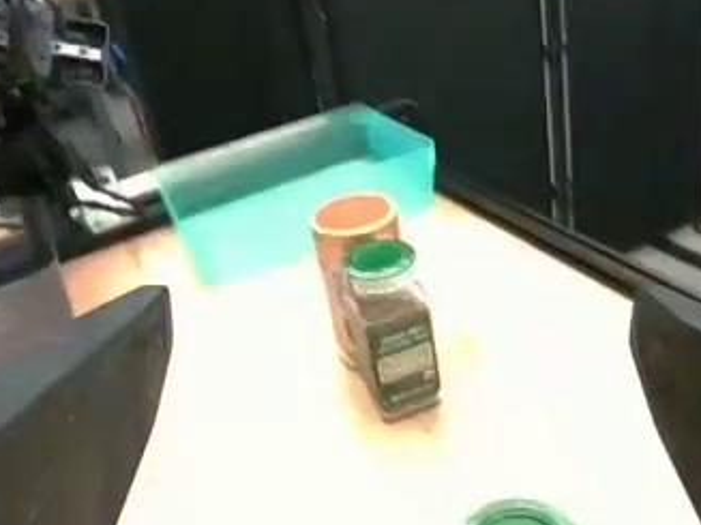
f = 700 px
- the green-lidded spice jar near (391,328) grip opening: 4.6 cm
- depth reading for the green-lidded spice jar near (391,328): 40.8 cm
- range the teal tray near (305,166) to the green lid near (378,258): 40.8 cm
